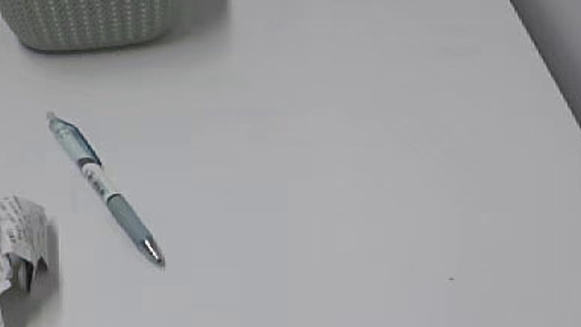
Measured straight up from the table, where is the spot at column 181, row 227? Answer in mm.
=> 0
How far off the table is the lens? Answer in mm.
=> 336
